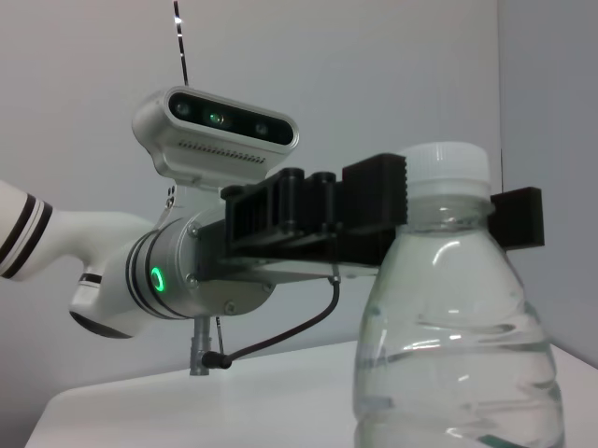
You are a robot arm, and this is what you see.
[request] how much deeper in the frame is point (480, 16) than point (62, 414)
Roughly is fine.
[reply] 101 millimeters
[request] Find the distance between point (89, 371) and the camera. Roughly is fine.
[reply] 702 millimeters
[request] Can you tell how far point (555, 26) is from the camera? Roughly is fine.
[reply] 623 millimeters
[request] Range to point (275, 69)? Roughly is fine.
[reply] 688 millimeters
